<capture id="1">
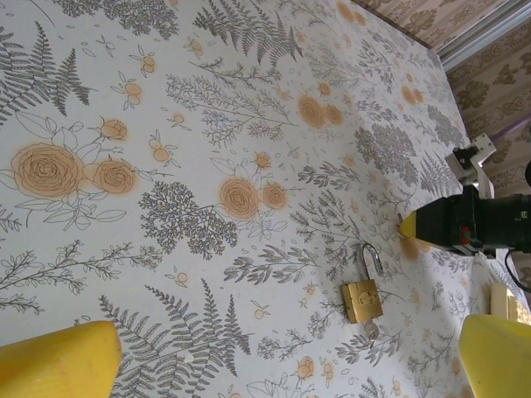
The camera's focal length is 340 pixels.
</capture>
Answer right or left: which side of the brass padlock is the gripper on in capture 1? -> Left.
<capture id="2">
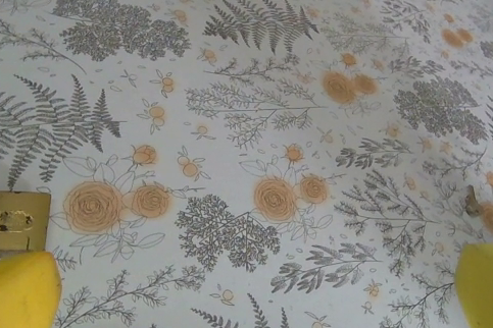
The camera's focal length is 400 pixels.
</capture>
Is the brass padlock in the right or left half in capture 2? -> Left.
